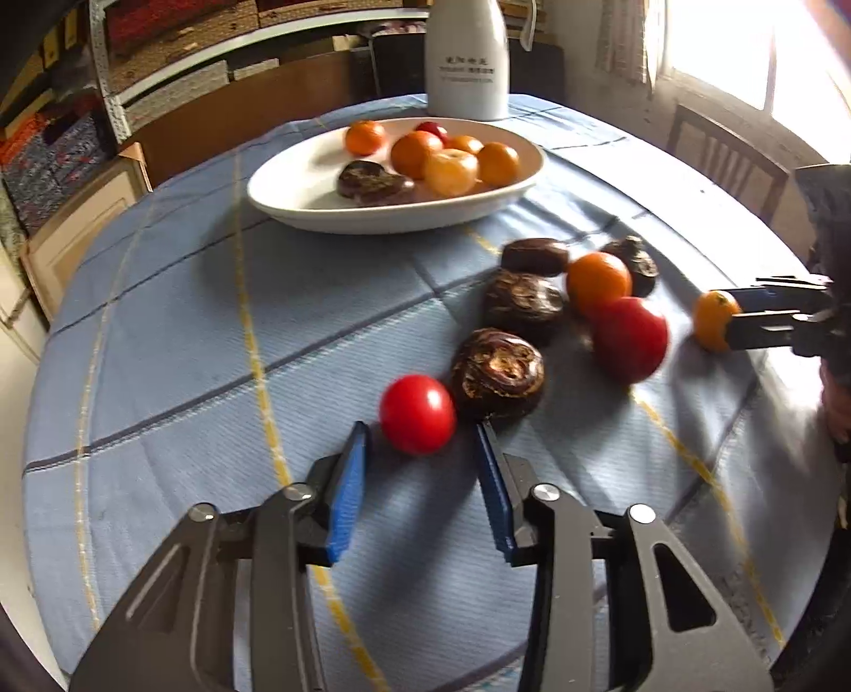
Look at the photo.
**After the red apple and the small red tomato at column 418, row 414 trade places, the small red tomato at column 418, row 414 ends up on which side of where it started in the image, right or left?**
right

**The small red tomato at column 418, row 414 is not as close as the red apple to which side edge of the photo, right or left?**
right

